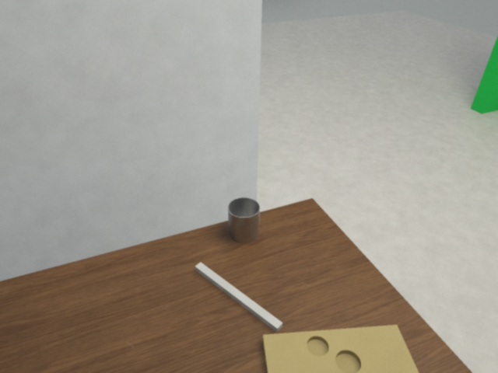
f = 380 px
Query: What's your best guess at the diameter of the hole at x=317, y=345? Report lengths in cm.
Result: 3.2 centimetres
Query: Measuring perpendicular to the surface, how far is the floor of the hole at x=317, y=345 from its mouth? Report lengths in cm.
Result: 0.9 centimetres
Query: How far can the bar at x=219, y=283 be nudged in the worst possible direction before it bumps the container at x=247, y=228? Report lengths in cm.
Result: 8.7 centimetres
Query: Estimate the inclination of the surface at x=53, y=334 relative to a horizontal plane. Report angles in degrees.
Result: 0 degrees
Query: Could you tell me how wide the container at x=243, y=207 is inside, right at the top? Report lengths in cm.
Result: 6.0 centimetres
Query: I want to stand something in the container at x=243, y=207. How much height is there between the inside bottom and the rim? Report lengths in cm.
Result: 6.4 centimetres
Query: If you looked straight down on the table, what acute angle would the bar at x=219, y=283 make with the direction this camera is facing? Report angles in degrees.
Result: 49 degrees
